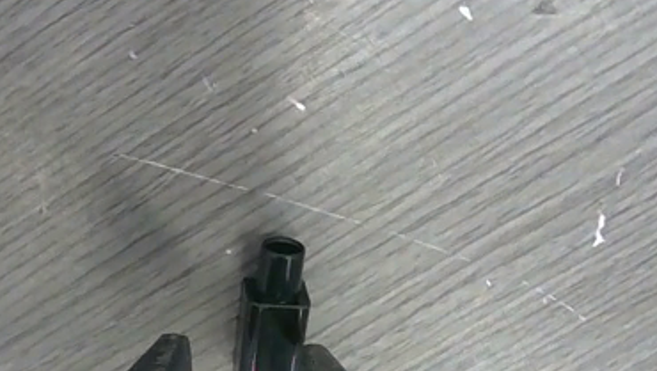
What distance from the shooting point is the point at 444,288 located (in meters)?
0.168

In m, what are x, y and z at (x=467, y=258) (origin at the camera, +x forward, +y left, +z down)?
(0.166, -0.029, 0.016)

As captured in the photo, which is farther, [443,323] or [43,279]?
[443,323]

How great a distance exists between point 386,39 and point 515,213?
0.047 meters

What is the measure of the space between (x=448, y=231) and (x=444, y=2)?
0.152ft

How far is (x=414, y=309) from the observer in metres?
0.168

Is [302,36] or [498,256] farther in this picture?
[498,256]

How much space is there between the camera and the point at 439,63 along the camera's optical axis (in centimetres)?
14.9

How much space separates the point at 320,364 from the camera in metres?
0.124

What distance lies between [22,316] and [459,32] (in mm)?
103

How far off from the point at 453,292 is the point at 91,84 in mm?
87

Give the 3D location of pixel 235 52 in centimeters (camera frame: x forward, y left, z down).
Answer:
(14.1, 1.7, -2.4)

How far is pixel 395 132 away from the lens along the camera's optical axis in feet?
0.500

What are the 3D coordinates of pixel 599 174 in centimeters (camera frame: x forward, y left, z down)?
(16.4, -5.5, -0.2)

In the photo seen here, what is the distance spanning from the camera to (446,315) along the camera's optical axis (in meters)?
0.170

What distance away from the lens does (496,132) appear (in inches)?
6.17

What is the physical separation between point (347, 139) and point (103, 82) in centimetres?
4.7

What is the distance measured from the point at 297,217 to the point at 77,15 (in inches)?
2.22

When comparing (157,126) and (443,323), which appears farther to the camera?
(443,323)

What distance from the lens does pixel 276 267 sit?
150 millimetres

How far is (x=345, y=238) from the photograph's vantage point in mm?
159
